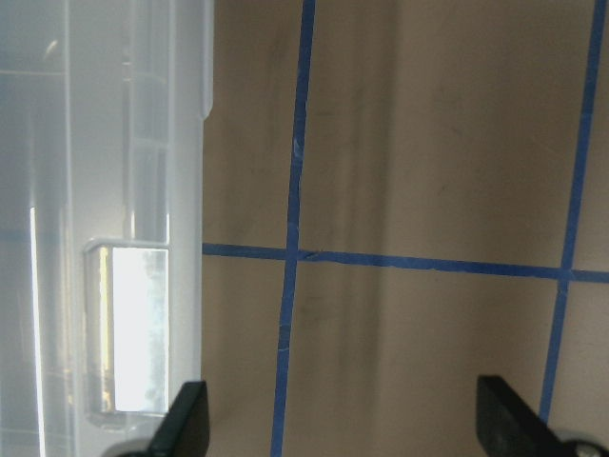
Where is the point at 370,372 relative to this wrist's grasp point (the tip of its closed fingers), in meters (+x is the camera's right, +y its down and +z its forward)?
(0.045, 0.069, 0.230)

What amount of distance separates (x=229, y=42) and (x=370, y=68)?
0.12 meters

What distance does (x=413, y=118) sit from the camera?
36.6cm

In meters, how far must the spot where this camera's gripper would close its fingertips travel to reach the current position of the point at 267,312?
0.23

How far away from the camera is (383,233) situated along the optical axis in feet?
1.23

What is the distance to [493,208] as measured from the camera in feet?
1.23

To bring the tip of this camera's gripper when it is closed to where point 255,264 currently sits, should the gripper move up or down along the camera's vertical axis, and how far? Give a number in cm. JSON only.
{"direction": "up", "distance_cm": 2.7}

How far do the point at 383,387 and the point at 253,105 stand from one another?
10.55 inches

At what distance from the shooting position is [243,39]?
357mm

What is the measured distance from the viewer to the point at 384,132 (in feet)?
1.20

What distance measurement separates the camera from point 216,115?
1.194ft

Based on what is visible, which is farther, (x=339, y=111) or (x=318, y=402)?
(x=318, y=402)

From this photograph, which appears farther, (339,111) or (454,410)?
(454,410)

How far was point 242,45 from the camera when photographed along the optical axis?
35.8 cm

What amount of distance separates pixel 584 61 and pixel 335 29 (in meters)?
0.21

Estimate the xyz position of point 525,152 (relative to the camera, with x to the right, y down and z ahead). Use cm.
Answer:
(18.3, -6.3, 37.0)

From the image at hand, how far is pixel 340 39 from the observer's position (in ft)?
1.17

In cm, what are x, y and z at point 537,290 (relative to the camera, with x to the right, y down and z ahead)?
(20.0, 5.4, 38.3)

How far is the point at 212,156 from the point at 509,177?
9.81 inches

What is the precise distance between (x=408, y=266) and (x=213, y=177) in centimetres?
18.1

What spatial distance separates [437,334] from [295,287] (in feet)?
0.43

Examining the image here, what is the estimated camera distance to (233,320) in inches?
15.08

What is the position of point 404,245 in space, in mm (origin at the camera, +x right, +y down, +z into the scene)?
(84, 14, 378)

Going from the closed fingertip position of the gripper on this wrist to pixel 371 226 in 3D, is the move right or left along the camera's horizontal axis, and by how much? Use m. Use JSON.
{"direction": "right", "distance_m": 0.043}
